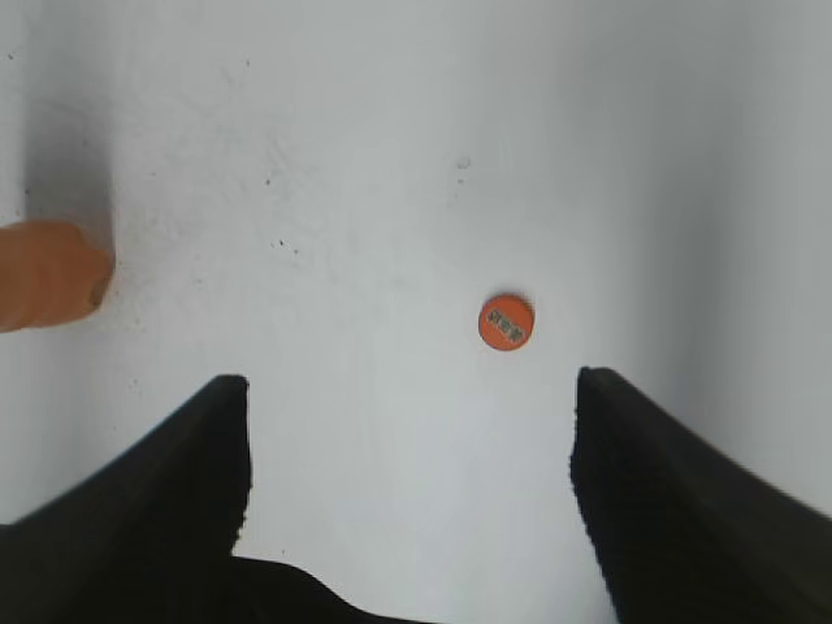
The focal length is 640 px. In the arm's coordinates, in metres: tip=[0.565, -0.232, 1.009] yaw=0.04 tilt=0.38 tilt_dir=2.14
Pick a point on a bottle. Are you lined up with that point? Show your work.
Bottle: pixel (53, 273)
Spot straight below the gripper: (488, 292)
Offset right in the image: about -0.226 m
Offset up in the image: about 0.012 m
Image right, in the arm's axes = (cos(yaw), sin(yaw)) = (cos(0.04), sin(0.04)) = (0.999, 0.040)
Image up, in the arm's axes = (-sin(yaw), cos(yaw)) = (-0.040, 0.999)
Move = offset right * image right + offset up * image up = -0.226 * (0.999, 0.040) + 0.012 * (-0.040, 0.999) = (-0.226, 0.003) m
Goal = tip + move = (0.565, -0.232) + (-0.226, 0.003) = (0.339, -0.229) m
Length of the move = sqrt((-0.226)^2 + 0.003^2) = 0.226 m
Lined up (within 0.02 m)? 0.226 >= 0.02, so no
